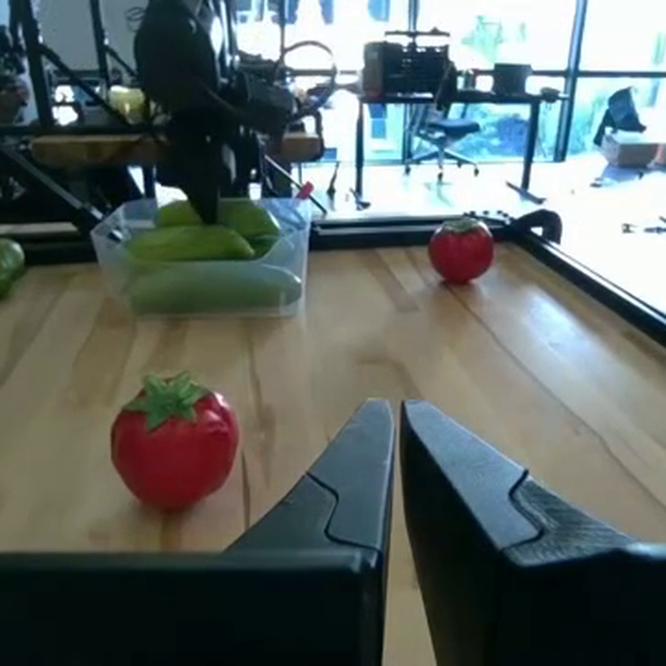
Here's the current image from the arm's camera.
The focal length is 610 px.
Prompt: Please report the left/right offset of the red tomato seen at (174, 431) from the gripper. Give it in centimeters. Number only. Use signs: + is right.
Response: -9.9

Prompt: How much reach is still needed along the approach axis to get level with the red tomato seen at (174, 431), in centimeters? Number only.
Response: 17.3

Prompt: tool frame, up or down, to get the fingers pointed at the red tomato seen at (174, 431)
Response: down

